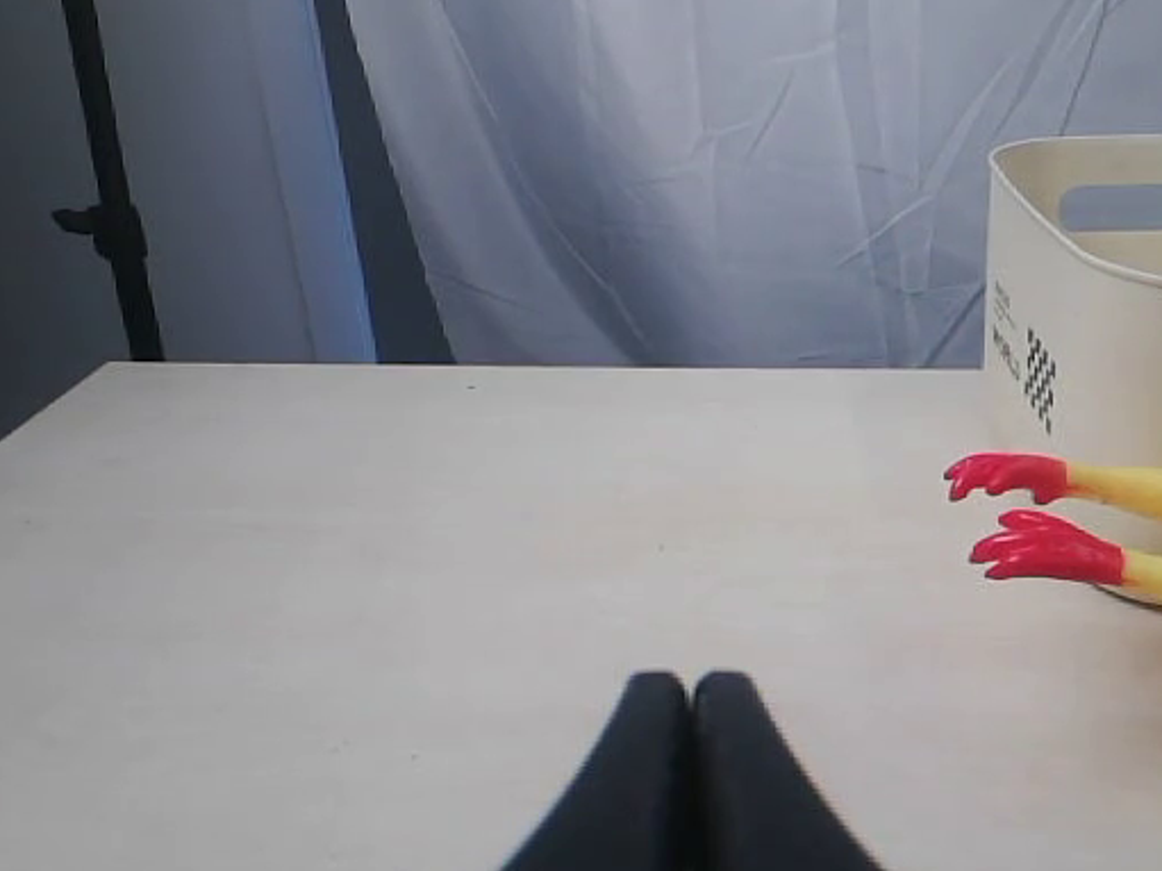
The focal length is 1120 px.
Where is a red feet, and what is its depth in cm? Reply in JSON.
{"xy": [1040, 546], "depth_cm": 35.3}
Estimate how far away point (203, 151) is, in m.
1.018
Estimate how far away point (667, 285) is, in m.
0.886
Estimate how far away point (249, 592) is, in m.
0.492
